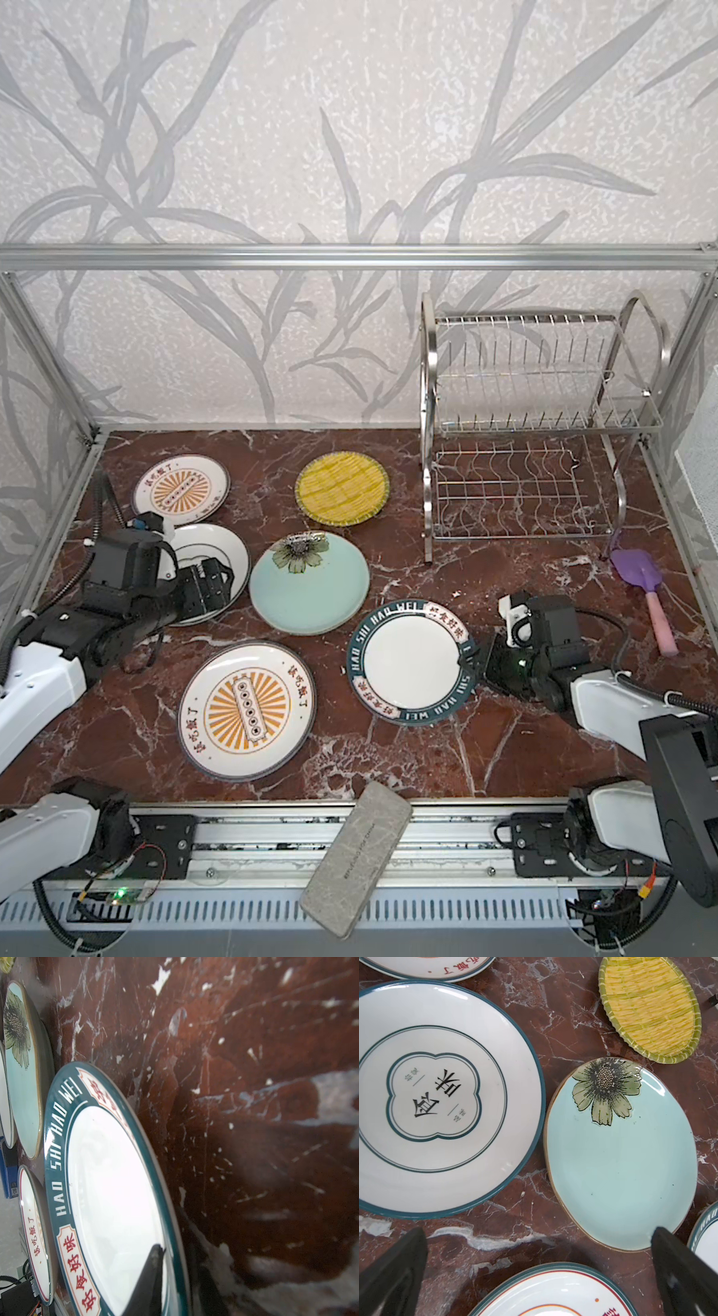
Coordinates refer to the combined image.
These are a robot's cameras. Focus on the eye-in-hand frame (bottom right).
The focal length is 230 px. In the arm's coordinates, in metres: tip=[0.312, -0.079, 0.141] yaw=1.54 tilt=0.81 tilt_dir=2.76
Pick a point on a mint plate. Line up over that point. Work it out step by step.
Mint plate: pixel (623, 1172)
Going straight down, the gripper lands at: (491, 1209)
Error right in the image ≈ 0.146 m
Error up in the image ≈ 0.032 m
Image right, in the arm's axes = (cos(yaw), sin(yaw)) = (cos(1.54), sin(1.54)) = (0.031, 1.000)
Image up, in the arm's axes = (-sin(yaw), cos(yaw)) = (-1.000, 0.031)
Move = error right * image right + error up * image up = 0.146 * (0.031, 1.000) + 0.032 * (-1.000, 0.031) = (-0.027, 0.147) m
Target = tip + move = (0.312, -0.079) + (-0.027, 0.147) = (0.285, 0.068) m
Length of the move = sqrt((-0.027)^2 + 0.147^2) = 0.149 m
Lined up to begin with (within 0.02 m)? 0.149 >= 0.02, so no
